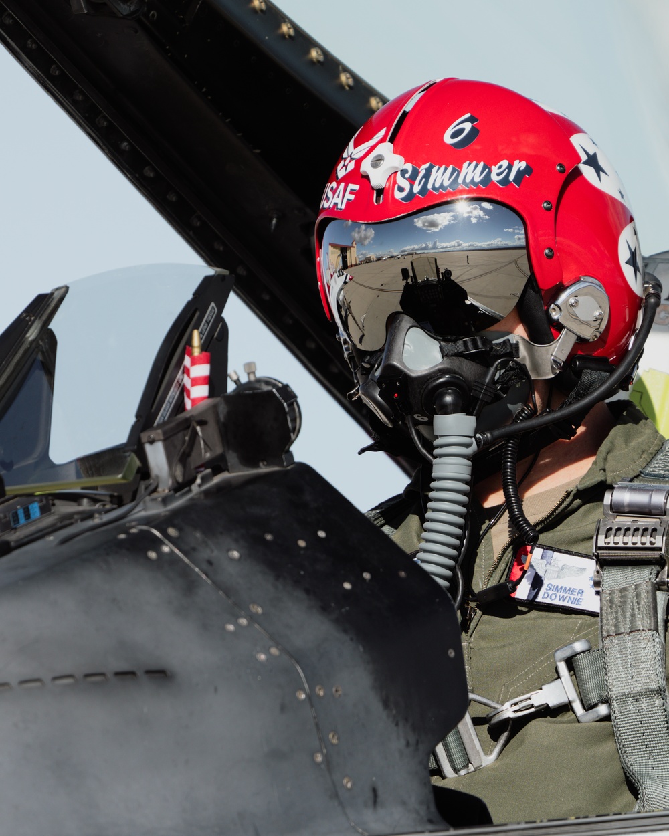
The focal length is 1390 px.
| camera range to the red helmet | 1193 mm |
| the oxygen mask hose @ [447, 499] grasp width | 32 mm |
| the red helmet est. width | 220 mm |
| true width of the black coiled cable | 13 mm |
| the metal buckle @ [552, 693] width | 59 mm |
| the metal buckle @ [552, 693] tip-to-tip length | 102 mm |
